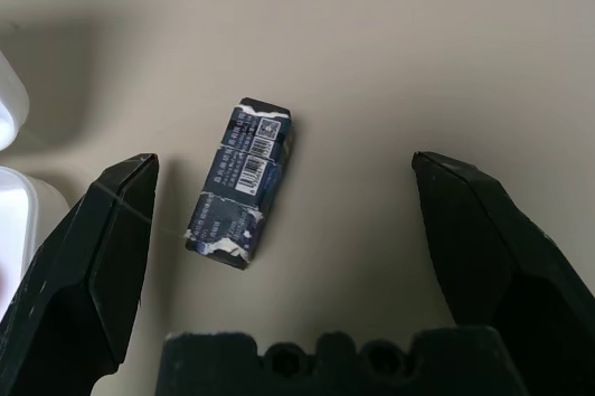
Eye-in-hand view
1. the stub located at (x=244, y=177) broader than 3.6cm
Yes or no?
no
2. what depth is the stub located at (x=244, y=177) at
about 11.7cm
3. Let me know the length of the stub located at (x=244, y=177).
about 4.5cm
